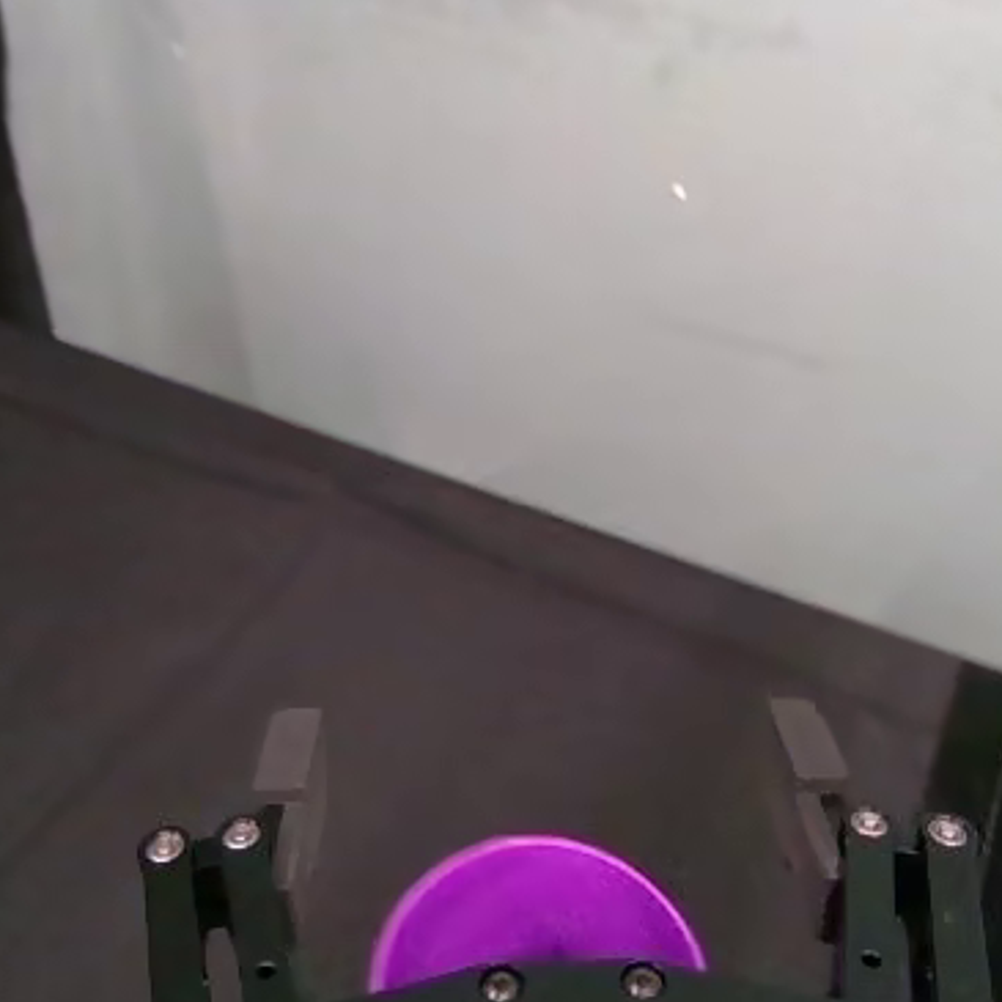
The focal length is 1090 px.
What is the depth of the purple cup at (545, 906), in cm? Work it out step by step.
Real span ≈ 5.7 cm
Edges: (388, 918), (667, 897)
Apparent span = √((667 - 388)² + (918 - 897)²) = 280 px
Depth = focal length · real span / apparent span = 1090 · 5.7 / 280 = 22.2 cm
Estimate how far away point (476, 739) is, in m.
0.363
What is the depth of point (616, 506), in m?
0.793
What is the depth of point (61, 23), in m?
0.850
